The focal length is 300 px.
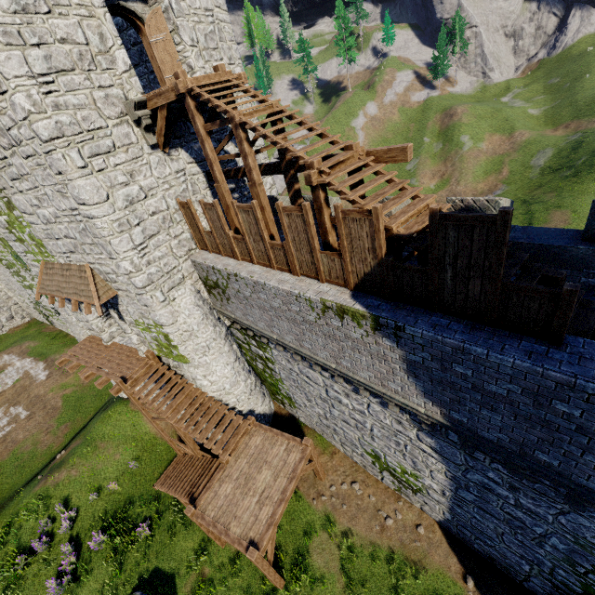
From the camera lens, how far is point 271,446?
40.4ft

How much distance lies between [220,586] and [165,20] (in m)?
21.7

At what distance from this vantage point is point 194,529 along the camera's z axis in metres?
13.3

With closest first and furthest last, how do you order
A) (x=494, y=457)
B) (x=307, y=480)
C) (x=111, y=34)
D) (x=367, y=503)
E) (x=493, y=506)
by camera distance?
(x=494, y=457) < (x=493, y=506) < (x=111, y=34) < (x=367, y=503) < (x=307, y=480)

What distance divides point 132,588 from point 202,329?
1102cm

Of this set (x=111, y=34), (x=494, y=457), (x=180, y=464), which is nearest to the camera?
(x=494, y=457)

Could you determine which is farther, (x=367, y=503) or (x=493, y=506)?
(x=367, y=503)

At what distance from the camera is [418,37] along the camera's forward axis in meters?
69.6

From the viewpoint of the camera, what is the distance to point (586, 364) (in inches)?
174

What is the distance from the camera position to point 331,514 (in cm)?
1244

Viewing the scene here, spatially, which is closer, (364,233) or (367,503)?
(364,233)

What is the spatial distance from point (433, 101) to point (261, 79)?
37.9 meters

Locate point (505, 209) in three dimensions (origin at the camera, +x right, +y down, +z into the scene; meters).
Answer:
(2.97, -1.26, 4.26)

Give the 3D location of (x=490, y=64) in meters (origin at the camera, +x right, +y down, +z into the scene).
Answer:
(39.72, -47.95, 61.25)

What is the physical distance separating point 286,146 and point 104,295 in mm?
9298

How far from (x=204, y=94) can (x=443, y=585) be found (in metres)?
17.4

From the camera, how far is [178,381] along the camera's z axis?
13867 mm

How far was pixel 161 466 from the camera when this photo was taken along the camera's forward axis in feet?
53.9

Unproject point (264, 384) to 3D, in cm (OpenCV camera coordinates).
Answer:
(-187, 491, 1681)

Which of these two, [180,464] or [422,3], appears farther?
[422,3]

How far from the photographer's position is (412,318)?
20.1ft

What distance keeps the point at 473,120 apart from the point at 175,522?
68079mm

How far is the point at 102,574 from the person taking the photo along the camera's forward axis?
12.8 metres
